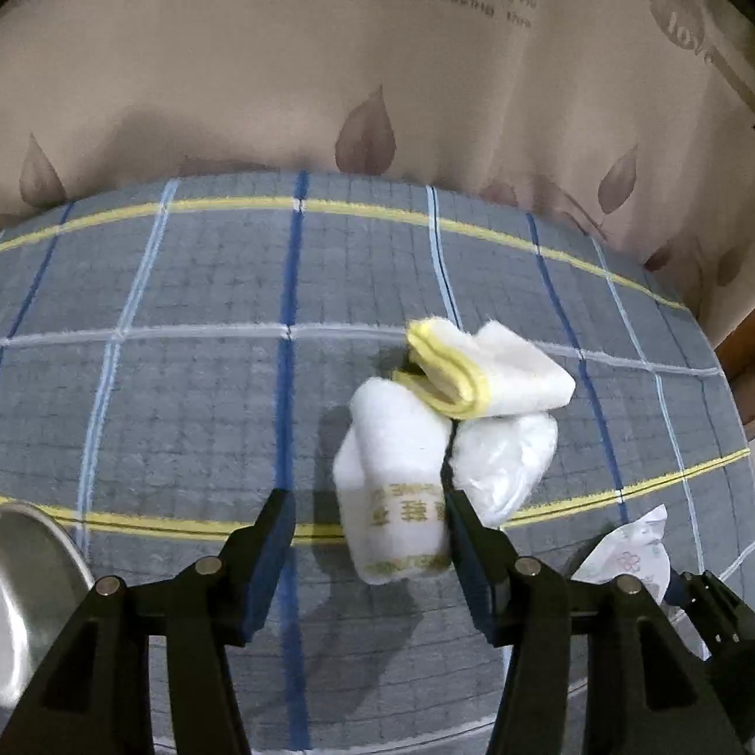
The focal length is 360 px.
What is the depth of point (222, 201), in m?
0.217
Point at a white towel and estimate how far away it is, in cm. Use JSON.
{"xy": [388, 462], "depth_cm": 12.2}
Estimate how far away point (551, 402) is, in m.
0.151
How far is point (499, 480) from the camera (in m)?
0.135
